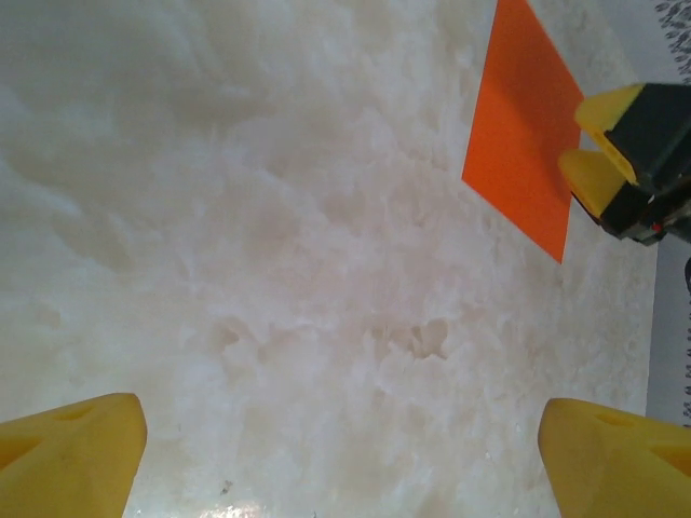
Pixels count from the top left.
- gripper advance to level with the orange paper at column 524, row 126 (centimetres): 31.8
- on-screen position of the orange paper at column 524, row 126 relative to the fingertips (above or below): above
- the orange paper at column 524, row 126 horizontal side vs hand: right
